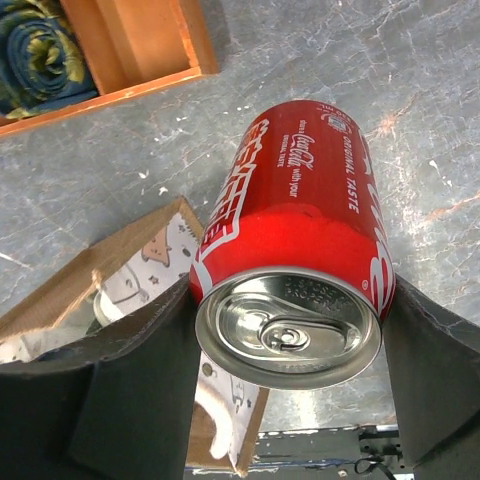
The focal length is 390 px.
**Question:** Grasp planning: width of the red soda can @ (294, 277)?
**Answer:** 5.7 centimeters

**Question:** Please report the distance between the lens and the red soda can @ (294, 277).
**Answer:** 10.1 centimeters

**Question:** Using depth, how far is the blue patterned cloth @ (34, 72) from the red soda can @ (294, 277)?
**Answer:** 35.6 centimeters

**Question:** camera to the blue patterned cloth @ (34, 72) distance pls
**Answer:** 33.0 centimeters

